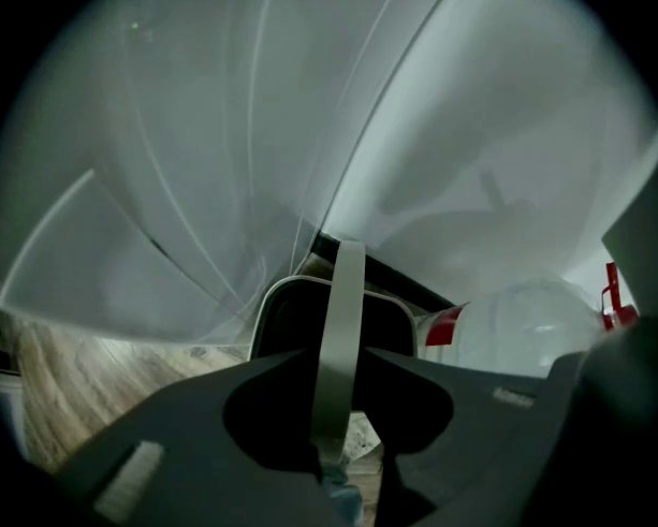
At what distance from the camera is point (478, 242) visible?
23.6cm

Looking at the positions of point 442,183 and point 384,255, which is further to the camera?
point 384,255

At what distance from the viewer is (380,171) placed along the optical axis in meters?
0.217

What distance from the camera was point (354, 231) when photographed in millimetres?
325

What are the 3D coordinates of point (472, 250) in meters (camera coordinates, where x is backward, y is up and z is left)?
(-0.254, 0.027, -0.282)

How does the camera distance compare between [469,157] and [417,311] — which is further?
[417,311]

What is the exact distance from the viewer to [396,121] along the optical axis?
0.516ft

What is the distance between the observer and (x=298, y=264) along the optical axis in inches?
13.75

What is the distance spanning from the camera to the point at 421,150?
0.570 feet

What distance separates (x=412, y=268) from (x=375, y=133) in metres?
0.290

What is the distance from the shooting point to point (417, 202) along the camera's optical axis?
233mm

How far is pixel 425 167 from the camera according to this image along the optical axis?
18.9 centimetres

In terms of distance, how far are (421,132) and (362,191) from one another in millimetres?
125

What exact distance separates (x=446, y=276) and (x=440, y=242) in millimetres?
114

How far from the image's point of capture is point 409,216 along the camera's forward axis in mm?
258

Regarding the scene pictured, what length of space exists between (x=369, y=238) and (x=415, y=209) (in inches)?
4.36

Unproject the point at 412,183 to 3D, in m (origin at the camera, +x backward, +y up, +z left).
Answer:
(-0.213, 0.122, -0.125)

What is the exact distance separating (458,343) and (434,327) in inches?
2.12

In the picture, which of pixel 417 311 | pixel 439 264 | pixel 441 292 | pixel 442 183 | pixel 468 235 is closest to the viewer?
pixel 442 183

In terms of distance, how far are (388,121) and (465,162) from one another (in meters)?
0.118

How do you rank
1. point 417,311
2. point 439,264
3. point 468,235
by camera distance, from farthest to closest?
1. point 417,311
2. point 439,264
3. point 468,235

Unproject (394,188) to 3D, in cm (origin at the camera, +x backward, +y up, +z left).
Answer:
(-23.0, 11.9, -10.2)

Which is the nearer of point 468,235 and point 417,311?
point 468,235
